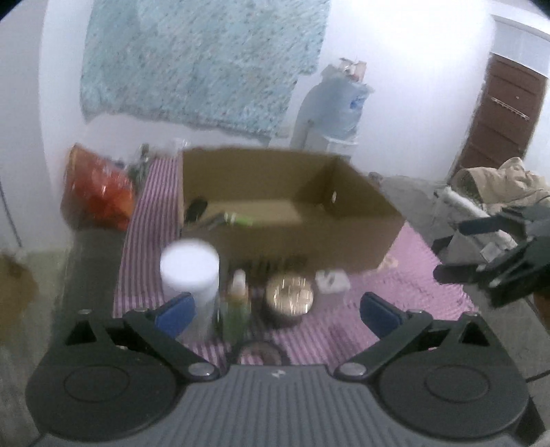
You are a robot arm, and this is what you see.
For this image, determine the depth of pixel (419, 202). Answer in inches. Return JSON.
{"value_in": 79.7}
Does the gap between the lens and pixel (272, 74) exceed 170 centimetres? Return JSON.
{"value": false}
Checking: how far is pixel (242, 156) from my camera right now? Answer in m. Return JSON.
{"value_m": 0.451}
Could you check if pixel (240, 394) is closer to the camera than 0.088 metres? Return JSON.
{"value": true}
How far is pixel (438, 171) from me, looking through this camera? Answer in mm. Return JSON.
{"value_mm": 2443}
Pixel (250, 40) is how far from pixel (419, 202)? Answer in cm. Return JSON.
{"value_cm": 184.7}
